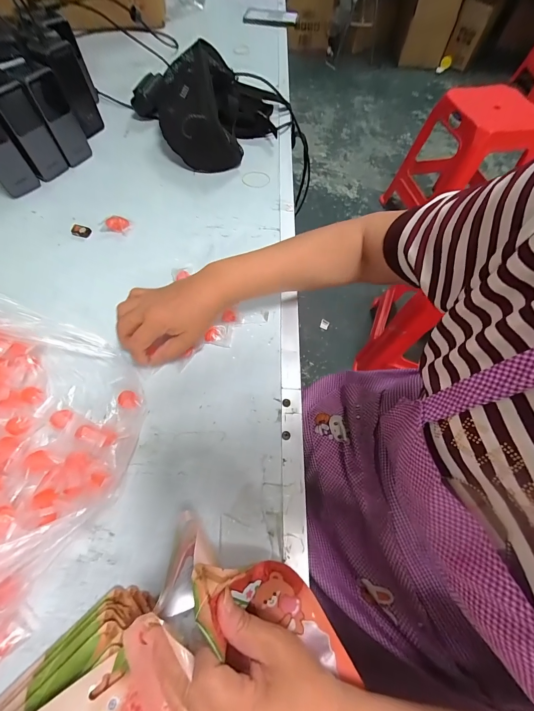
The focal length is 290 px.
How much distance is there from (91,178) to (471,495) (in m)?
0.70

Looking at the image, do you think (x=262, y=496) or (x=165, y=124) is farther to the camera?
(x=165, y=124)

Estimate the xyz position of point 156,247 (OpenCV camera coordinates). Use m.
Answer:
(-0.180, -0.175, 0.478)

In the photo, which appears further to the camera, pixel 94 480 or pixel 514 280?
pixel 94 480

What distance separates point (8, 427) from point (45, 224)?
34.6 cm

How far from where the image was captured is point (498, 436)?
0.20 m

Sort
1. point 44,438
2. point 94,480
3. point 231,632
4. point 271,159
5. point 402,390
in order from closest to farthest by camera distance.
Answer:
point 231,632 < point 94,480 < point 44,438 < point 402,390 < point 271,159

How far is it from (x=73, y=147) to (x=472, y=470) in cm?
74.9

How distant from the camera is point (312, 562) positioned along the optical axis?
397 mm

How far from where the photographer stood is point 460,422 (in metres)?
0.22

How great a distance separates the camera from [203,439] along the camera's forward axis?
33.9 cm

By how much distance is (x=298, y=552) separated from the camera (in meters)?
0.29

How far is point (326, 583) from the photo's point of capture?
381 millimetres

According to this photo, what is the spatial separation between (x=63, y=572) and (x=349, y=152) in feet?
8.51

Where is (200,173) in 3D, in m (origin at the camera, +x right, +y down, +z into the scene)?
(-0.126, -0.346, 0.558)

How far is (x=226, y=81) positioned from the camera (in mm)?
602

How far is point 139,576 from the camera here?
0.28 metres

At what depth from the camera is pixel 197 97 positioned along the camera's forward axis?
47.8 centimetres

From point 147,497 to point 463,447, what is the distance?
0.981ft

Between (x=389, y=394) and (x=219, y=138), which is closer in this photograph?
(x=389, y=394)

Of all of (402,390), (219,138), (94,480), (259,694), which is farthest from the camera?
(219,138)

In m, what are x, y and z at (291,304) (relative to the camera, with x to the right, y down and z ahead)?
(0.036, -0.074, 0.430)

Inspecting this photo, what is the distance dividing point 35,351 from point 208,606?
13.44 inches
